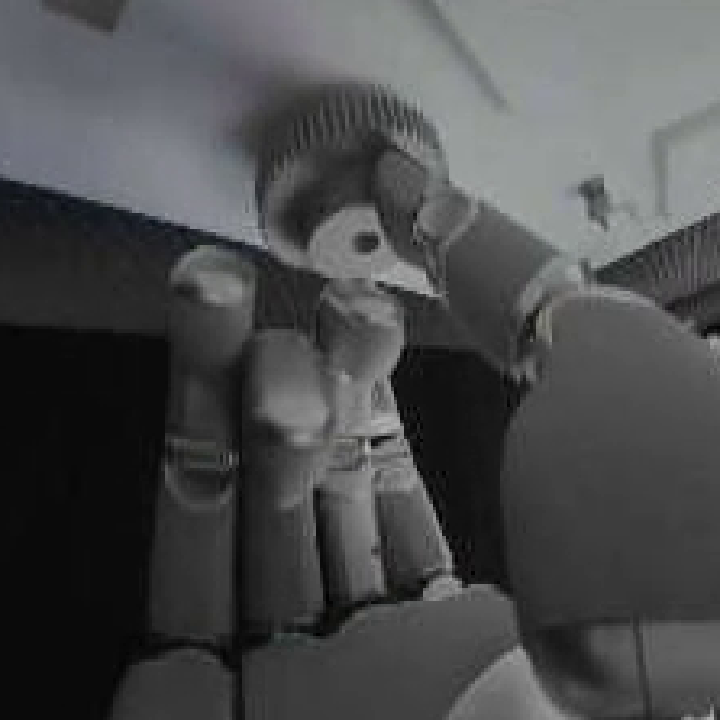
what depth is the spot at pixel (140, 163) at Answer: 4.7in
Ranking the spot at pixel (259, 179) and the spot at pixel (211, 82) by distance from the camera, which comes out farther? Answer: The spot at pixel (259, 179)
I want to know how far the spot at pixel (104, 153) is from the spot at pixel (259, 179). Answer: 1.9in
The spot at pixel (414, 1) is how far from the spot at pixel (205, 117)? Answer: 2.4in
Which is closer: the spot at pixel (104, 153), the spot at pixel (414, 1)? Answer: The spot at pixel (414, 1)
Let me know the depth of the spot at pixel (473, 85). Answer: 4.6in
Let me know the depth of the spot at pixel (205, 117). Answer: 4.4in
